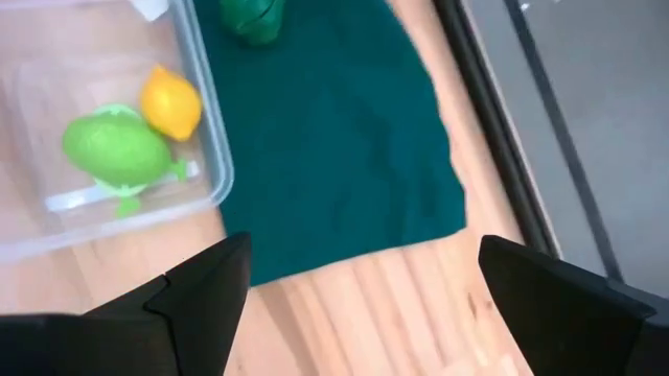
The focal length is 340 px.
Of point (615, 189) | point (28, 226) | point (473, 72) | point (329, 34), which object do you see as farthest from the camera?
point (615, 189)

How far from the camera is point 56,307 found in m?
0.259

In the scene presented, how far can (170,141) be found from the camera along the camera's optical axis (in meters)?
0.283

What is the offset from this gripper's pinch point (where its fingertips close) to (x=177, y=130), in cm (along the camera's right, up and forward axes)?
(-12.6, 6.4, 14.5)

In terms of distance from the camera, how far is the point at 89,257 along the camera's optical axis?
0.872 feet

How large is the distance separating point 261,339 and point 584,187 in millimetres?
1384

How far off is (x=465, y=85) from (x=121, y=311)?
1.218 feet

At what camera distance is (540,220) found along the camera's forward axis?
35.1cm

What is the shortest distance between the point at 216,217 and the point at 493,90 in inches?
11.76

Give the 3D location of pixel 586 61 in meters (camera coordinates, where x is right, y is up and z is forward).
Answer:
(0.971, 0.491, 1.281)

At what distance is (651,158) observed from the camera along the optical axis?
1.334 metres

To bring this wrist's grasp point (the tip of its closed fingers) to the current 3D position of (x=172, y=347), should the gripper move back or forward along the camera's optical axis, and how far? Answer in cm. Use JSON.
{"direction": "back", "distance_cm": 4.8}

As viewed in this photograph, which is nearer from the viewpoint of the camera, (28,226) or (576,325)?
(576,325)

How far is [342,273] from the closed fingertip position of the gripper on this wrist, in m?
0.211

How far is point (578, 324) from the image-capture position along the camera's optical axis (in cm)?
7.2

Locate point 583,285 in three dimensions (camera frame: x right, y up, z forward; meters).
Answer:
(0.054, -0.020, 0.072)

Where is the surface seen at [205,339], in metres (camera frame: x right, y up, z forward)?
(-0.027, -0.033, 0.074)

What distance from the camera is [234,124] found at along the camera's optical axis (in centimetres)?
29.6

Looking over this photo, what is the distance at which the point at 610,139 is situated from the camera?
1.288 meters

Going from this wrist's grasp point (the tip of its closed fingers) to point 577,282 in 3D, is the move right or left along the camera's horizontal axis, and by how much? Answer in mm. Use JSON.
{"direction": "right", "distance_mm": 43}

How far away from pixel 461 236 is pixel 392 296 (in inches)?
3.69

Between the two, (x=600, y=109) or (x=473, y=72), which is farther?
(x=600, y=109)

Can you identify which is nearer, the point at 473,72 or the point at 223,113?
the point at 223,113

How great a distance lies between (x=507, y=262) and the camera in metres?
0.094

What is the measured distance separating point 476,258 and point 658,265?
1.491 metres

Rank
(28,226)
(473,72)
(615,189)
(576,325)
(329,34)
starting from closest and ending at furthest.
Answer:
(576,325) < (28,226) < (329,34) < (473,72) < (615,189)

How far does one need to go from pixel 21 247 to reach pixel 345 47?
31.1 cm
